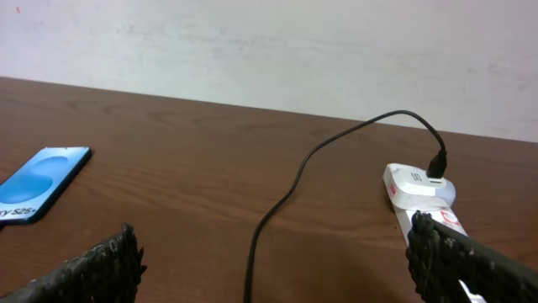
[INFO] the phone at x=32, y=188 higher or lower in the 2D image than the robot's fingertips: higher
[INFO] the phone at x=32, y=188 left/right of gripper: left
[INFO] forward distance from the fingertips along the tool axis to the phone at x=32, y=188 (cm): 21
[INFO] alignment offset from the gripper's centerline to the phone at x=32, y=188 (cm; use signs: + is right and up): -30, -11
